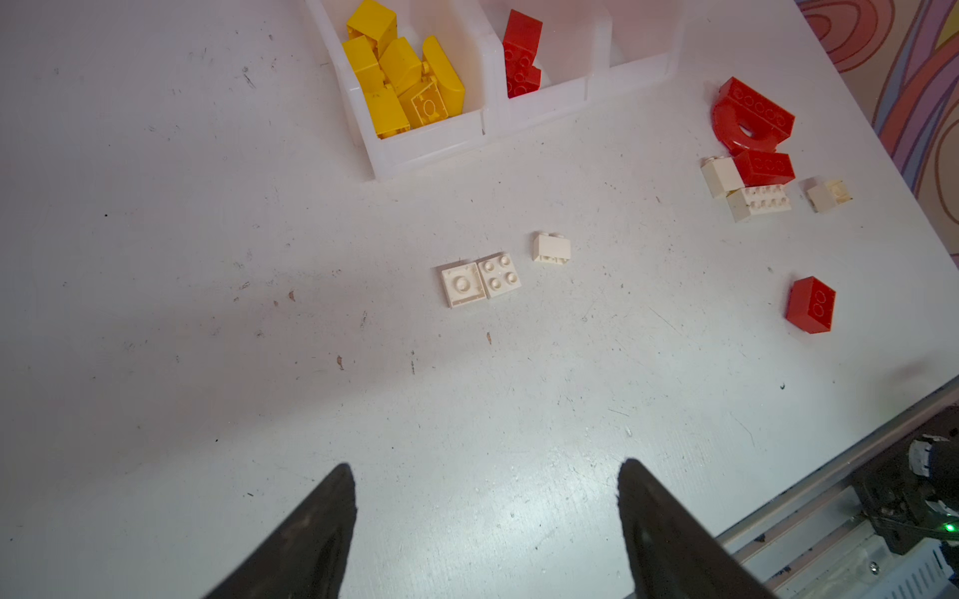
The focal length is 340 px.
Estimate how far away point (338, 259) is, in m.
0.286
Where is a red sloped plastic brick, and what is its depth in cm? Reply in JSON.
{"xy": [810, 296], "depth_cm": 35.9}
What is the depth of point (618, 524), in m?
0.280
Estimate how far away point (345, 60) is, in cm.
24.6
